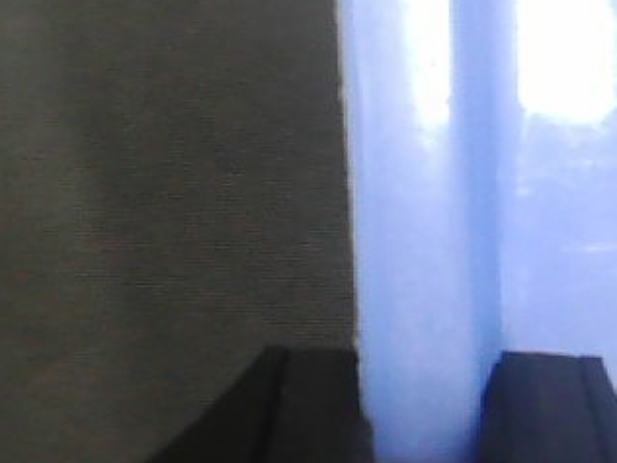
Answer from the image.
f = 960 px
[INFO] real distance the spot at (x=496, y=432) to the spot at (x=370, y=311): 21 mm.
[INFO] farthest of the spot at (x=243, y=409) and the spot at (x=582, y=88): The spot at (x=582, y=88).
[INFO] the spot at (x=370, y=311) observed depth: 108 mm.
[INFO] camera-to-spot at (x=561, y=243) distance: 158 mm.
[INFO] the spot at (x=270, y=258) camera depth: 337 mm.
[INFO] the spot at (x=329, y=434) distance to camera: 95 mm.
